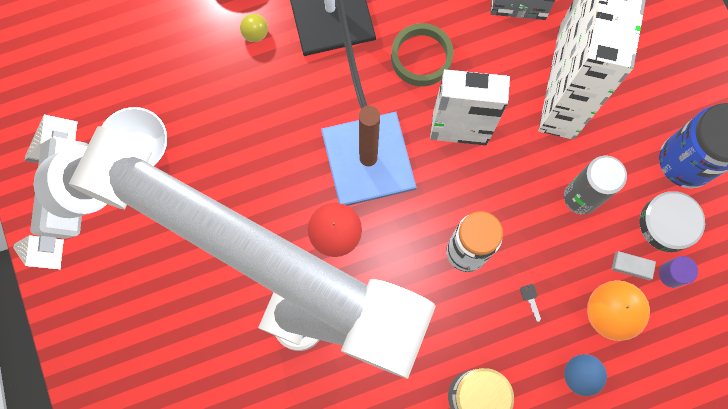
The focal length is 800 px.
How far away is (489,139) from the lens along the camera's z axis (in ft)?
3.882

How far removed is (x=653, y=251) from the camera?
1.178 metres

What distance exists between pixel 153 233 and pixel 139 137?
150 millimetres

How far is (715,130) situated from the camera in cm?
106.7

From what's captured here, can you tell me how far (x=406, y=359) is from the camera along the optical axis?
582 millimetres

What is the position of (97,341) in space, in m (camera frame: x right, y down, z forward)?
(-0.381, 0.196, 1.147)

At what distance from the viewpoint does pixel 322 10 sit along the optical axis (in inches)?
49.09

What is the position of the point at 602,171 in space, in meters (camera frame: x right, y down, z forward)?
(0.315, -0.044, 1.066)

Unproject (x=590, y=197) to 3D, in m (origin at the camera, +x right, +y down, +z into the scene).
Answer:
(0.309, -0.010, 1.098)

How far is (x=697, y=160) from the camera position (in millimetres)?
1095

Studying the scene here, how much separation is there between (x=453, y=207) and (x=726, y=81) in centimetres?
46.8

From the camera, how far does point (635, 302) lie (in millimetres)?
1086

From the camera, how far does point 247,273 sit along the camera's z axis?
0.645 m

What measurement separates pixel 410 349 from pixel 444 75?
53.9 centimetres

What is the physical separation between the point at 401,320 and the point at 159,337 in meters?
0.661

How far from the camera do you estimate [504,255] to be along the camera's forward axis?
1.176m
